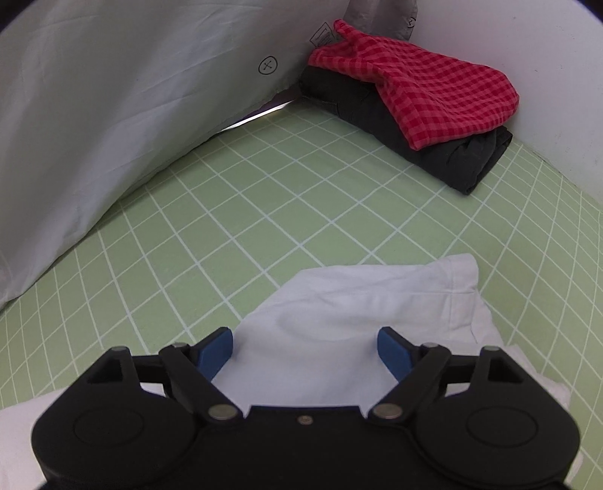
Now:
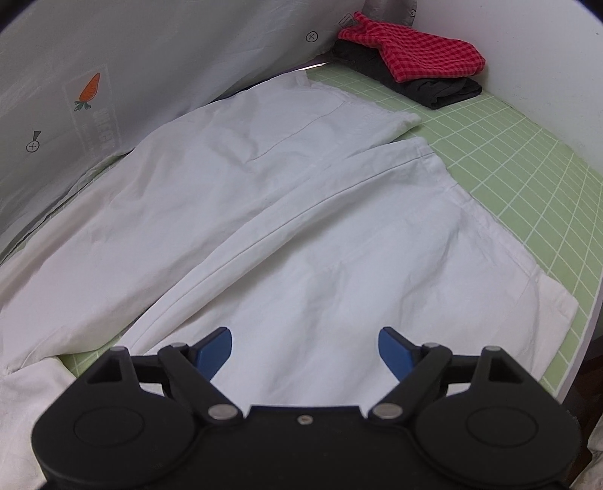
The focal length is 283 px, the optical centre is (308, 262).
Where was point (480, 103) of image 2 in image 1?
[514, 164]
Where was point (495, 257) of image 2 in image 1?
out of view
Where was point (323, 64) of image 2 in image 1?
[284, 106]
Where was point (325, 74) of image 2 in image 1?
[288, 125]
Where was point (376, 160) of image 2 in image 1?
hidden
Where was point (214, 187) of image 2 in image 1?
hidden
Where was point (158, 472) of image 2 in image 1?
on the gripper
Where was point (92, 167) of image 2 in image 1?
out of view
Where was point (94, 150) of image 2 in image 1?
out of view
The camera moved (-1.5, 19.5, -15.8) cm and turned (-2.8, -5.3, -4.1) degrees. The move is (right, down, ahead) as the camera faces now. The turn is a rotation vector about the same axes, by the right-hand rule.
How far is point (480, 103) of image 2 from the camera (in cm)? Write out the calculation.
Match in image 1: (514, 164)
Lens distortion: too large to triangulate
Depth by eye ≈ 43.6 cm
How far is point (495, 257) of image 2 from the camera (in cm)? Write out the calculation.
Match in image 1: out of view, so can't triangulate
Depth by eye ≈ 24.8 cm
